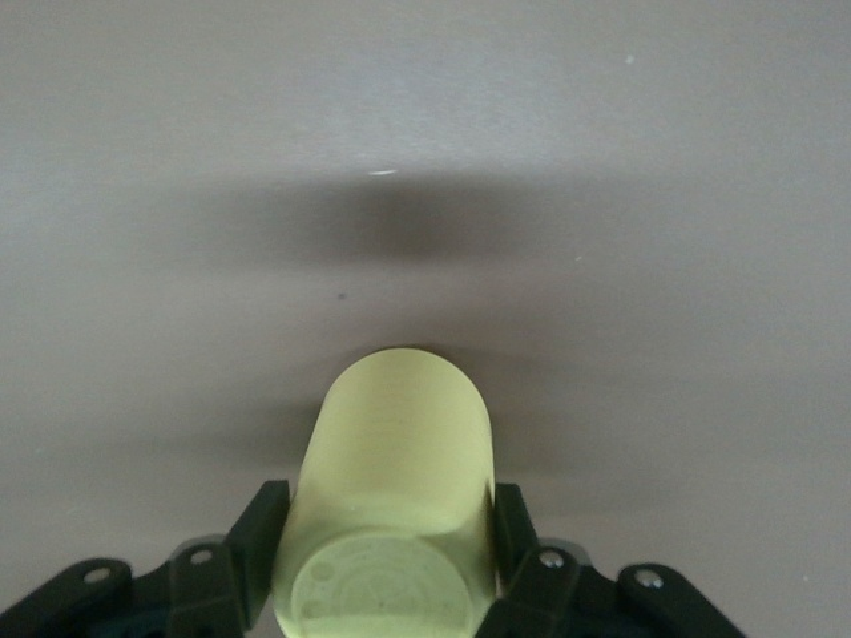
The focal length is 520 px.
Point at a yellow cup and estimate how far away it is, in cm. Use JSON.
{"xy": [386, 554], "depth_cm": 11.5}
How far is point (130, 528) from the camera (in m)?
0.223
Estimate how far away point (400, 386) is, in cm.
16.3
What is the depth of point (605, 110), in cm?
17.9
